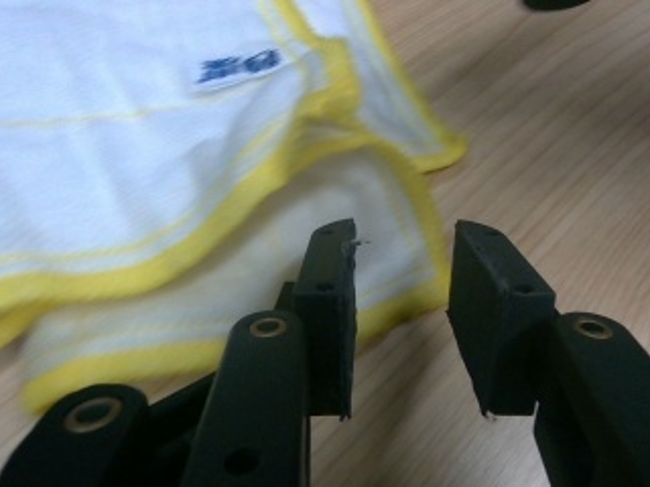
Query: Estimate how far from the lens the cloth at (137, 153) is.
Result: 4.3 in
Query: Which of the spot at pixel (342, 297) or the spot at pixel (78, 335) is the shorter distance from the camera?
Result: The spot at pixel (342, 297)
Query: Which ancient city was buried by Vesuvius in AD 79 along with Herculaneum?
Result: Pompeii
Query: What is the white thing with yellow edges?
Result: It is a folded cloth.
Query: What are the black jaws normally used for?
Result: Grasping and holding things
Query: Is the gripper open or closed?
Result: The gripper is open.
